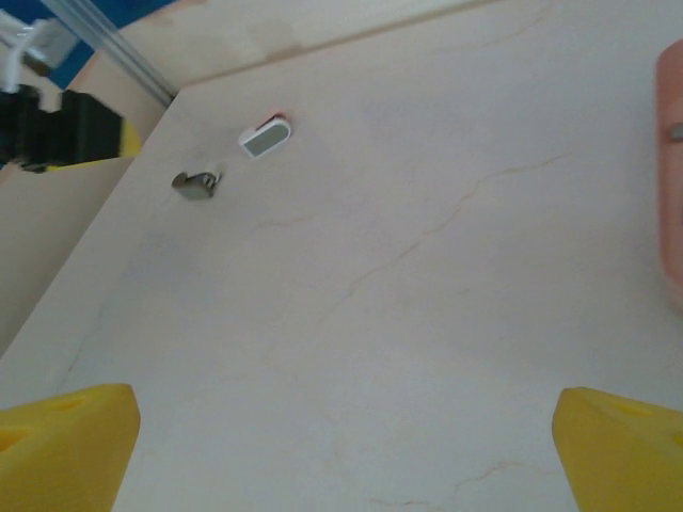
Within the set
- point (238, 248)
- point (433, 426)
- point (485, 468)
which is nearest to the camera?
point (485, 468)

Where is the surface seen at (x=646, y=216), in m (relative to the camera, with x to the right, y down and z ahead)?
(0.192, -0.025, 0.260)

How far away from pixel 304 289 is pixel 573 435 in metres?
0.299

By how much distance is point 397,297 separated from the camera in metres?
0.322

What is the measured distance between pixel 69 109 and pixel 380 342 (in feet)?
1.038

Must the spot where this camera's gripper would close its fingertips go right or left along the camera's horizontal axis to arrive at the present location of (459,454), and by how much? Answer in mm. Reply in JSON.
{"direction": "right", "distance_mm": 69}

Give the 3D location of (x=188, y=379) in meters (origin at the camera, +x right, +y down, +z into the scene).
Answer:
(-0.141, 0.115, 0.391)

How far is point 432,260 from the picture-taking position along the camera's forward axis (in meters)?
0.322

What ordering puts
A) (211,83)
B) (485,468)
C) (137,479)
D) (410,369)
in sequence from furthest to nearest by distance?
(211,83) → (137,479) → (410,369) → (485,468)

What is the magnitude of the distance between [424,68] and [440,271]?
254mm

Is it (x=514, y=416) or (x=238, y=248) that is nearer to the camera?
(x=514, y=416)

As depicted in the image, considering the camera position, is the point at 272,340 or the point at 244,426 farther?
the point at 272,340

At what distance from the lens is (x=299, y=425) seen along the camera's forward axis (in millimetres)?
308

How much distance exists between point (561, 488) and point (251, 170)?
0.443 meters

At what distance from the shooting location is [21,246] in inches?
26.67

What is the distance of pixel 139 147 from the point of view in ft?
1.290

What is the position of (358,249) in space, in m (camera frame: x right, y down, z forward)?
(0.016, -0.006, 0.367)

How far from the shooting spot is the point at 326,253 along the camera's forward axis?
0.383m

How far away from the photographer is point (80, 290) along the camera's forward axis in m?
0.589

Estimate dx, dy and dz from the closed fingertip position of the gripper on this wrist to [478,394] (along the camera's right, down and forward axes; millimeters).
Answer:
(84, 51, 163)

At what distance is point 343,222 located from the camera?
393 mm

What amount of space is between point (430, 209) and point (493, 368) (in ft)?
0.464

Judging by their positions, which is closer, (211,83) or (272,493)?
(272,493)

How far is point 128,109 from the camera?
79.7 centimetres

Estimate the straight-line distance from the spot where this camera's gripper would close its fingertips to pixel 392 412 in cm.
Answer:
20.0

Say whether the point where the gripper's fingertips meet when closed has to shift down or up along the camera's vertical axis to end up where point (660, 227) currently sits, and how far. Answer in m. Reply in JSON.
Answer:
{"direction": "up", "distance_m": 0.051}

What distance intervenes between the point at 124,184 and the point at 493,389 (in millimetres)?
675
